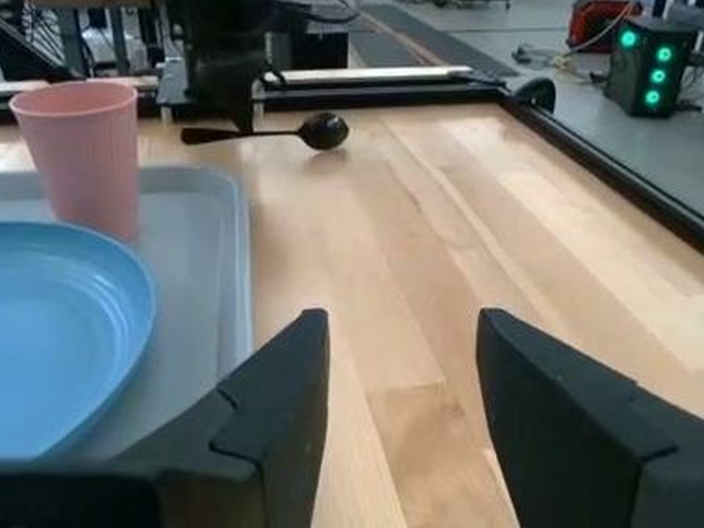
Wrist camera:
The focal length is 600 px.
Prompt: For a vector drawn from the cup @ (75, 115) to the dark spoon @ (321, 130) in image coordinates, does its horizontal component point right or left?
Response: Right

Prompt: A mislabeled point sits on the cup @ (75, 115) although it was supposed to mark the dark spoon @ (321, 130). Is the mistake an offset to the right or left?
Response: Left

